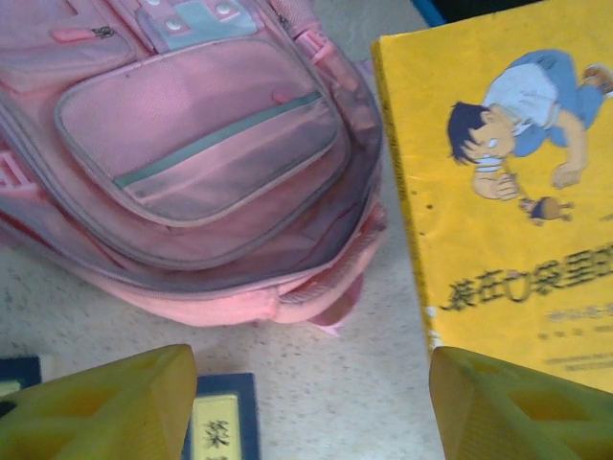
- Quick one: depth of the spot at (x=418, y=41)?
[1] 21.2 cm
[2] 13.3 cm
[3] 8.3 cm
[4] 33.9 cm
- 1
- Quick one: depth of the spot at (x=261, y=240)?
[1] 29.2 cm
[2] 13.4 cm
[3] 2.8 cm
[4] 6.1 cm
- 1
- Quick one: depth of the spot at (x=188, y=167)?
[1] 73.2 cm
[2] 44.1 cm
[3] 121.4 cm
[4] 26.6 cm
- 4
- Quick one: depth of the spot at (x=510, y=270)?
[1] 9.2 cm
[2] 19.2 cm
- 2
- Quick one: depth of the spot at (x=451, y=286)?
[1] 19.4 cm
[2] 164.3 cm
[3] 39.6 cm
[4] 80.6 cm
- 1
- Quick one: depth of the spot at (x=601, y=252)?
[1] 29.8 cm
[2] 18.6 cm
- 2
